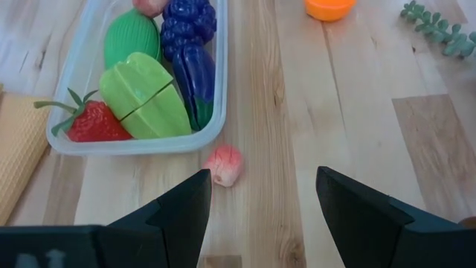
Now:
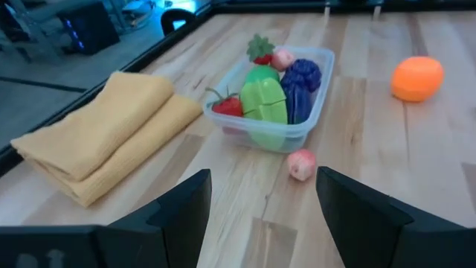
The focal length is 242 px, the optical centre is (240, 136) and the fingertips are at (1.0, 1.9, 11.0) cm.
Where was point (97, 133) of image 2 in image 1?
out of view
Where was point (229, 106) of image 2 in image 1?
[90, 125]
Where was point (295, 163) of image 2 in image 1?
[215, 173]
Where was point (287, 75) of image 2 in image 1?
[166, 25]
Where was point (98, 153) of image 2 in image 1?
out of view
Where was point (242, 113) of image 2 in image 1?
[117, 121]
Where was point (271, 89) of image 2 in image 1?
[145, 71]
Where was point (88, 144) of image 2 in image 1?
out of view
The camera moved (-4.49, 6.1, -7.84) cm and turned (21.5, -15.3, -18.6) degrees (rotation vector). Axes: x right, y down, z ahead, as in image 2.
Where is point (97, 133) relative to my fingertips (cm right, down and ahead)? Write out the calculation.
In image 1: out of view, so can't triangulate
Estimated depth ≈ 28.6 cm
Right of the camera = (x − centre x) × depth ÷ focal length = (97 − 240) × 28.6 ÷ 242 = -16.9 cm
Down from the camera = (y − centre y) × depth ÷ focal length = (133 − 136) × 28.6 ÷ 242 = -0.4 cm
Offset = (right, down, depth) − fingertips = (-16.9, -0.4, 28.6) − (1.0, 1.9, 11.0) = (-17.9, -2.3, 17.6) cm
Between the fingers? no
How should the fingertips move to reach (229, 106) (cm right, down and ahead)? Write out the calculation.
In image 1: (90, 125)
Lens distortion: small
Corrected for the turn = (90, 125) rotated by (-21.5, 15.3, 18.6) degrees = (162, 179)
Parallax in y = 179 − 106 = 73 px
Pixels from centre = 179 − 136 = 43 px
Depth = (focal length × move down − pixels from centre × move ahead) ÷ parallax = (242 × 6.1 − 43 × (-7.84)) ÷ 73 = (1476.2 − (-337.12)) ÷ 73 = 1813.32 ÷ 73 = 24.8 cm
Right of the camera = (x − centre x) × depth ÷ focal length = (229 − 240) × 24.8 ÷ 242 = -1.1 cm
Down from the camera = (y − centre y) × depth ÷ focal length = (106 − 136) × 24.8 ÷ 242 = -3.1 cm
Offset = (right, down, depth) − fingertips = (-1.1, -3.1, 24.8) − (1.0, 1.9, 11.0) = (-2.1, -5.0, 13.8) cm
Between the fingers? no
